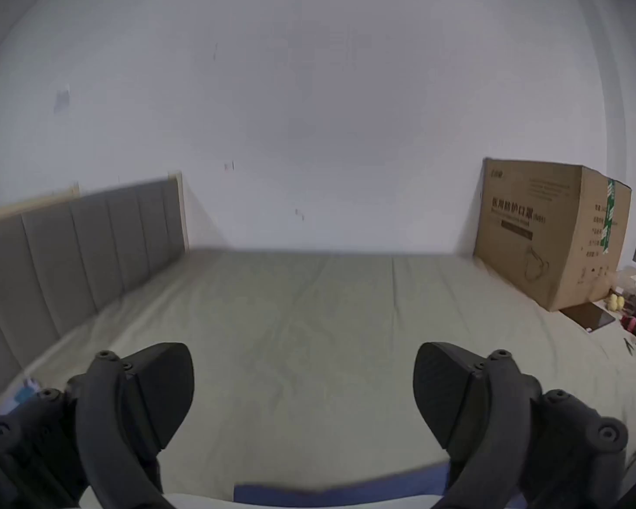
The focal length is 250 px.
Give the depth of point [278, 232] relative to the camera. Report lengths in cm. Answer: 115.7 centimeters
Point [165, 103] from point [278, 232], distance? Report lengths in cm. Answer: 89.5 centimeters
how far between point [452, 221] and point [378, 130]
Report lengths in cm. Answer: 57.5 centimeters
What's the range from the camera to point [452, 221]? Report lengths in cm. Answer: 111.8 centimeters
